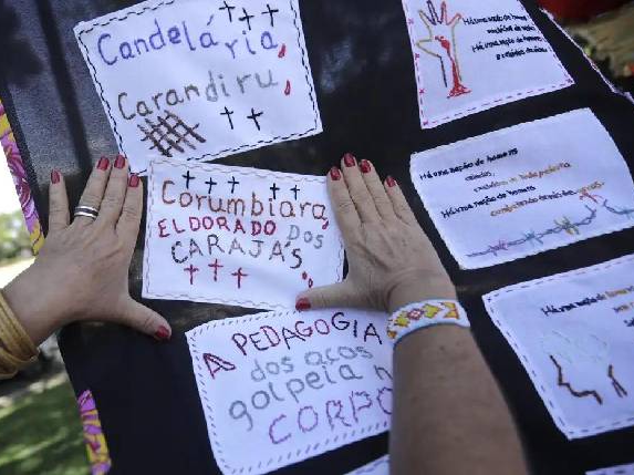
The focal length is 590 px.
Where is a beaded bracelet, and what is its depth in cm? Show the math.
Location: (425, 317)
Edges: (387, 326), (464, 309)
Span in pixels = sqrt((464 - 387)**2 + (326 - 309)**2) = 79 px
Real span ~ 6.1 cm
Distance = focal length * real span / span in pixels = 590 * 6.1 / 79 = 45.6 cm
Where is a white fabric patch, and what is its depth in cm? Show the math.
Location: (528, 188)
Edges: (422, 199), (630, 177)
Span in pixels = sqrt((630 - 422)**2 + (199 - 177)**2) = 209 px
Real span ~ 20.3 cm
Distance = focal length * real span / span in pixels = 590 * 20.3 / 209 = 57.3 cm
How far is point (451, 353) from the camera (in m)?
0.435
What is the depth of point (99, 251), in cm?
49.4
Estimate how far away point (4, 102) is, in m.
0.514
